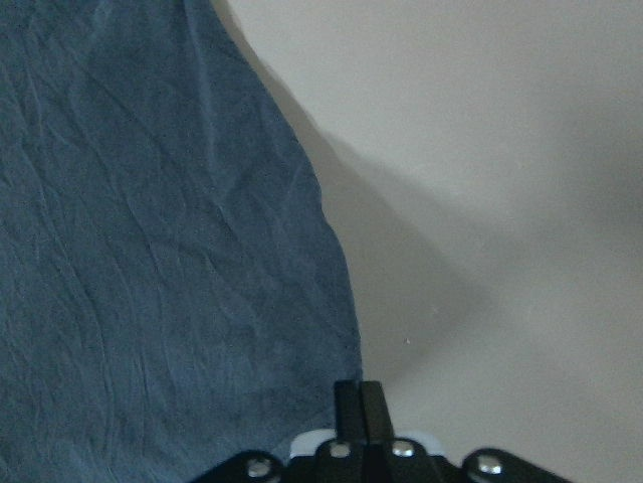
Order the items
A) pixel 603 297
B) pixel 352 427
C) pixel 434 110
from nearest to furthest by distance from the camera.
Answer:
pixel 352 427 → pixel 603 297 → pixel 434 110

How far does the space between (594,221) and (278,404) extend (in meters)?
0.230

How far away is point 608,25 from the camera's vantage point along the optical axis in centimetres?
22.2

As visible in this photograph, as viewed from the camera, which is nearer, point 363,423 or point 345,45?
point 363,423

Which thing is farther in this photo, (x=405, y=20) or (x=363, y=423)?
(x=405, y=20)

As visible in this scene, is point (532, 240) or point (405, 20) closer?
point (532, 240)

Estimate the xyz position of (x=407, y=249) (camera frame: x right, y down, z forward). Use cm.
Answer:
(4.5, 0.5, 24.9)

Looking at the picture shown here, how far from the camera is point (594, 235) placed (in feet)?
0.738

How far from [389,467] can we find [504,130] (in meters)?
0.192

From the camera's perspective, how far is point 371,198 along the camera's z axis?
0.838 feet

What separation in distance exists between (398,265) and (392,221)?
0.024 metres

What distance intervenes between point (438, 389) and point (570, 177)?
12.6 centimetres

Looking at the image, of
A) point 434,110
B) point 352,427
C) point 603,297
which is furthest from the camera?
point 434,110

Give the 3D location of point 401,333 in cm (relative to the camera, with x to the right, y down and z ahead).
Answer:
(4.2, 5.0, 24.8)

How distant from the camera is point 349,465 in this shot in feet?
0.338

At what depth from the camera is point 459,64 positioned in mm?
245

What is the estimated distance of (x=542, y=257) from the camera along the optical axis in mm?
230

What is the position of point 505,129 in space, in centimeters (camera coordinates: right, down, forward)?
(9.5, -5.7, 24.0)

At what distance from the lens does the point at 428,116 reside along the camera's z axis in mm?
250

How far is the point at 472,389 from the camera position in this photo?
0.236m

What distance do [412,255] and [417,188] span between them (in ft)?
0.117

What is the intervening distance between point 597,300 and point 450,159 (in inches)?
3.90

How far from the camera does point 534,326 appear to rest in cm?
23.0
